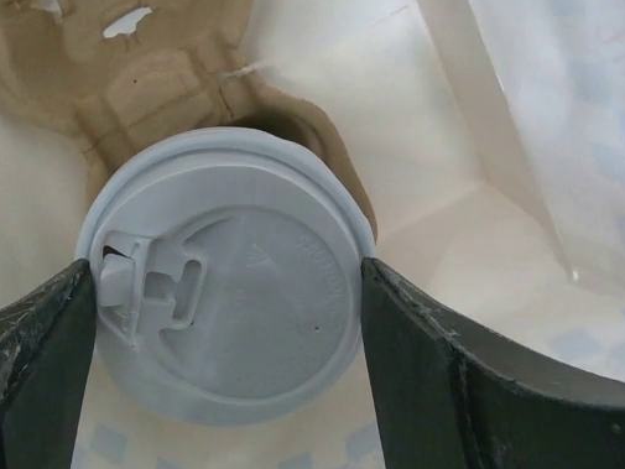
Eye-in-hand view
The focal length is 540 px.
- Do you know how wide the coffee cup is in m? No need to be exact.
- 0.07 m
- Estimate how far from the lens the coffee cup is. Report lengths in m. No need to be exact.
- 0.14 m
- Work out how far the pulp carrier is from the camera's viewpoint. Report lengths in m. No need to be exact.
- 0.22 m
